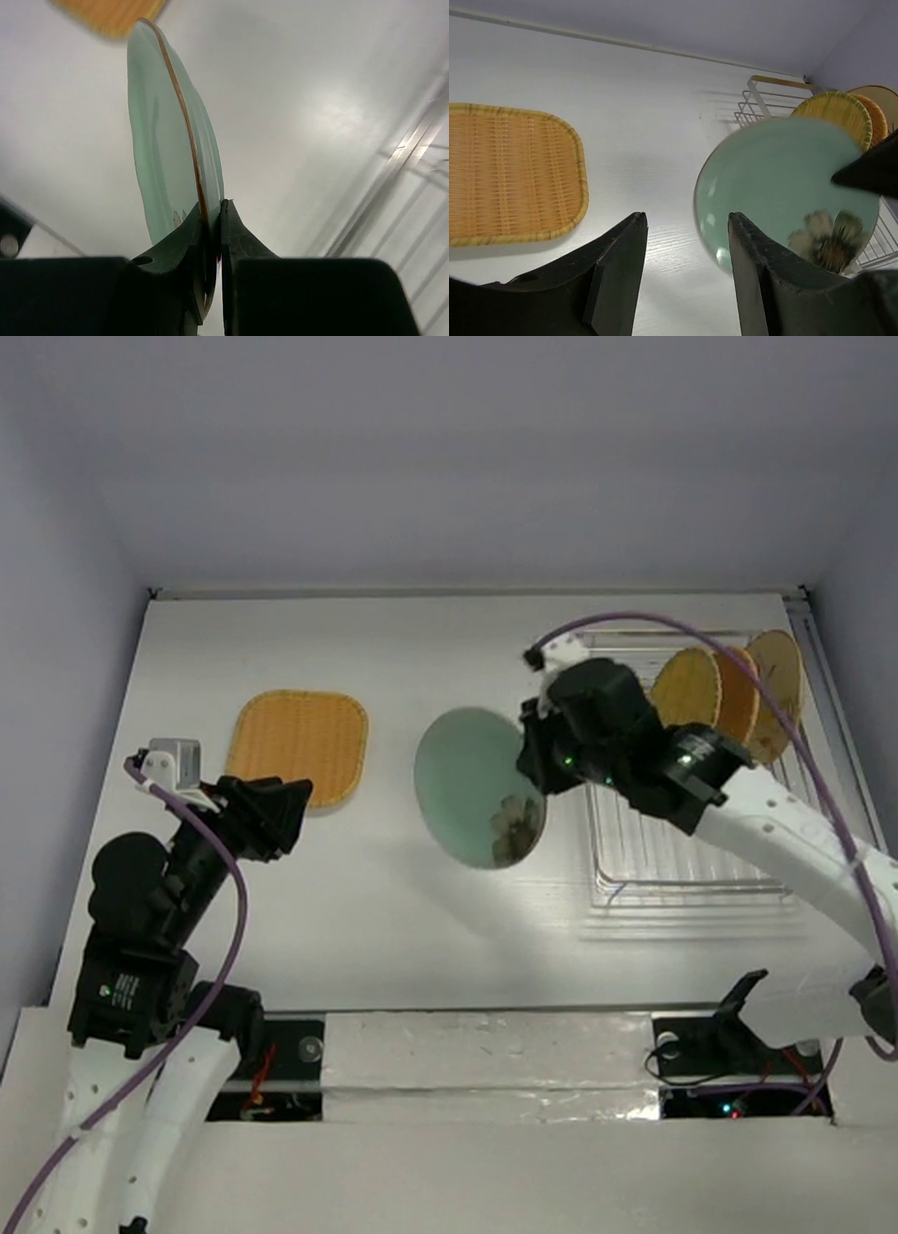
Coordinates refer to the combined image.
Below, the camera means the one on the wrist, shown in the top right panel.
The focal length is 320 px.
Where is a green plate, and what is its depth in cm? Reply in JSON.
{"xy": [778, 187], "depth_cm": 34.9}
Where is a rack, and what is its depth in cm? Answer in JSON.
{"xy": [749, 110], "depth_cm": 74.3}
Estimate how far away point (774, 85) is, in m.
0.86
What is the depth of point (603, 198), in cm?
44.4
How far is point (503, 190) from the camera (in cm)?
36.9
